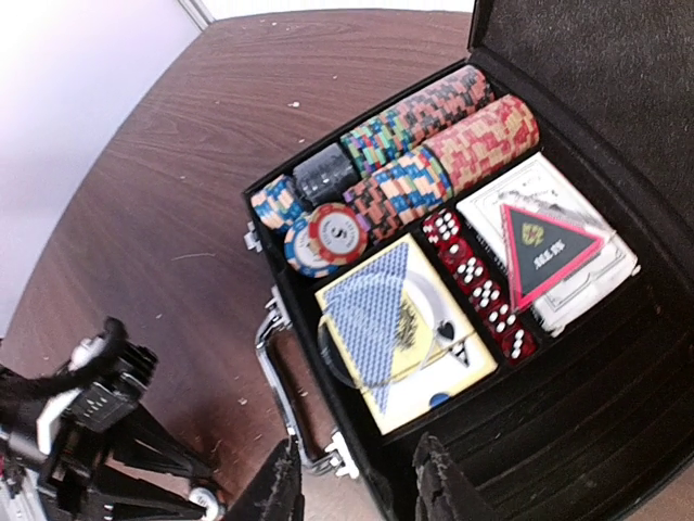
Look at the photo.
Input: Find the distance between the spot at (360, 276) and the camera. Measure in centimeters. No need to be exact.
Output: The camera is 21cm from the spot at (360, 276).
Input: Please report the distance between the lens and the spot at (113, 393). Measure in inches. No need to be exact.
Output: Roughly 5in.
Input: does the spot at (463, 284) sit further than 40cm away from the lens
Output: no
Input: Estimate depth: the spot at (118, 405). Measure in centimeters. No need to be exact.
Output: Looks like 13cm.
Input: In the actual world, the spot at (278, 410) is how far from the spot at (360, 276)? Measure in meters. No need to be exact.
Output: Estimated: 0.10m.
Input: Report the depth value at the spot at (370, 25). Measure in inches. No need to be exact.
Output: Approximately 14in.
